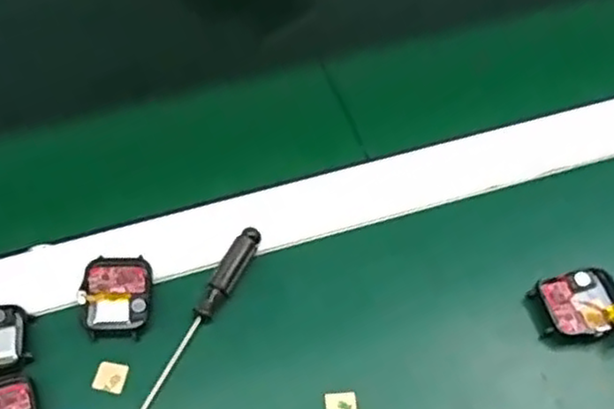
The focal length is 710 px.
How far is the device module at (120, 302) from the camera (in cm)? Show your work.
Opposite edges: (115, 257), (115, 336)
Real size ≈ 4.3 cm
Apparent size = 336 - 257 = 79 px
Distance from the camera = focal length × real size / apparent size = 710 × 4.3 / 79 = 38.6 cm
